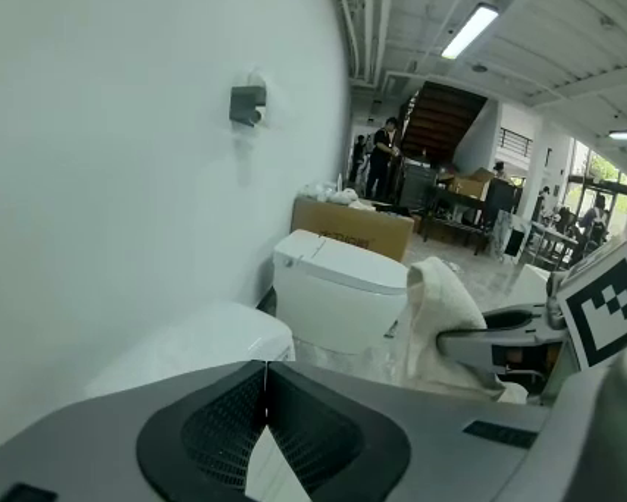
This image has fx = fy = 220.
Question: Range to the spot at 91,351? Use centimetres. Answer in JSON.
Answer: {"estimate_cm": 29.1}

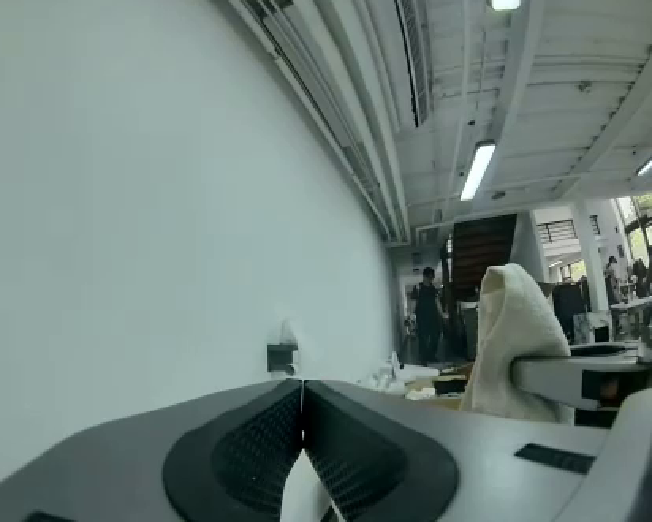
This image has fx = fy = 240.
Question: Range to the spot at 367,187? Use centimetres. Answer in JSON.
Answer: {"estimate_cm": 282.6}

